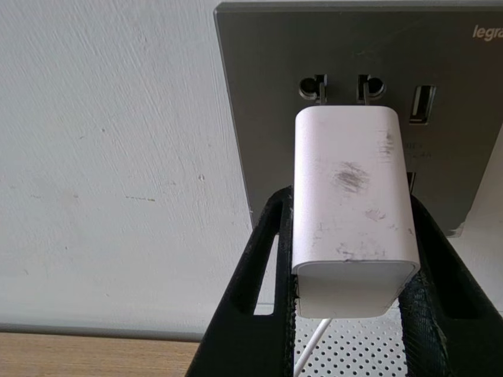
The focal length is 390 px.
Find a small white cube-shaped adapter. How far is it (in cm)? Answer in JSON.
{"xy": [355, 261], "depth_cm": 7.8}
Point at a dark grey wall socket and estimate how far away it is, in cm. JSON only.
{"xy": [439, 49], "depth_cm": 10.6}
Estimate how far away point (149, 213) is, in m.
0.178
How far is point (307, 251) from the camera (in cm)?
7.9
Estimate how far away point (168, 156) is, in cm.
15.4
